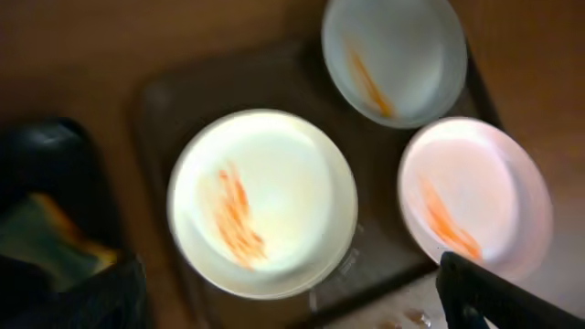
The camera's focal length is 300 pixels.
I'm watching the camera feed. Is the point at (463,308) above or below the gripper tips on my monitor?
below

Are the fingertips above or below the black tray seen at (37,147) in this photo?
below

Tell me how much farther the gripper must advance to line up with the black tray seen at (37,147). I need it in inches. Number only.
7.2

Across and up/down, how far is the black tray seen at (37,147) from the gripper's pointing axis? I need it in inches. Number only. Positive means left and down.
(9.5, 1.3)

